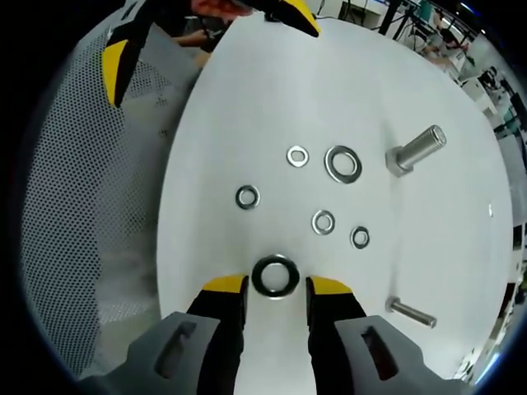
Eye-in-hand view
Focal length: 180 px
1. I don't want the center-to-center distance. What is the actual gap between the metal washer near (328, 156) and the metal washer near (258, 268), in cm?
7.5 centimeters
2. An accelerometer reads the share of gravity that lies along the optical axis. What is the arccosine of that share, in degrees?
13 deg
